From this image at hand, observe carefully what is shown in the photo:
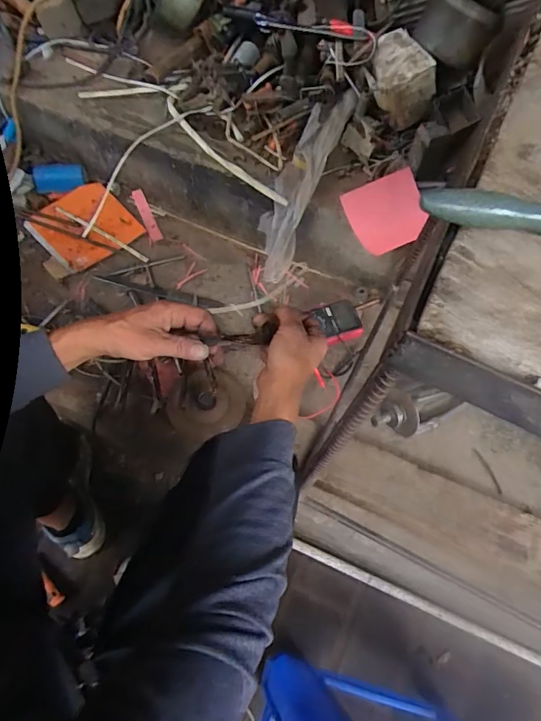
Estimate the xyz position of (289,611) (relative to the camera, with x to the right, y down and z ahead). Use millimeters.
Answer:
(37, 500, 899)

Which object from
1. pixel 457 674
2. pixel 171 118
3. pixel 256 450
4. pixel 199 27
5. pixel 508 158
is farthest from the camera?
pixel 199 27

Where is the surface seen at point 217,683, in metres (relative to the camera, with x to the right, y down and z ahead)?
(-0.035, 0.209, 0.292)

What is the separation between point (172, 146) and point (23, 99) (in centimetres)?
43.1

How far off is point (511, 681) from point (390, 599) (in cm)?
26.6

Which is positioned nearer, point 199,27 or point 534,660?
point 534,660

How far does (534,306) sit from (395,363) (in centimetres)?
8.9

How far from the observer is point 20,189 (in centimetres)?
114.0

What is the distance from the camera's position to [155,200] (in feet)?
3.861

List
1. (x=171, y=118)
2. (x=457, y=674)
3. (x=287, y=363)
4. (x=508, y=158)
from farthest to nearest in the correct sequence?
(x=171, y=118)
(x=457, y=674)
(x=287, y=363)
(x=508, y=158)

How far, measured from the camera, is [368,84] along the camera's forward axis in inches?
37.73

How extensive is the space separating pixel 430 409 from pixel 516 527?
24.8 cm

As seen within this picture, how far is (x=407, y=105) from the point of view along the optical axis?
933mm

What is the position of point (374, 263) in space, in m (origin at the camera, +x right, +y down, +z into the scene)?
(0.230, -0.215, 1.002)

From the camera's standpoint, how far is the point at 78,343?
19.83 inches

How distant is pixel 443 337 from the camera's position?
261 millimetres

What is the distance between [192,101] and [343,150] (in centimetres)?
37.8

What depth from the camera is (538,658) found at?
0.908m

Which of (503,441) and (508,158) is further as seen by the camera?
(503,441)

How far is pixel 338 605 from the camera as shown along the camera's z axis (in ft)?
2.977

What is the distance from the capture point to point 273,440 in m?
0.460

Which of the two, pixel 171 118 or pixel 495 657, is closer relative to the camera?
pixel 495 657

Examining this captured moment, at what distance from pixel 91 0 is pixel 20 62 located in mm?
256
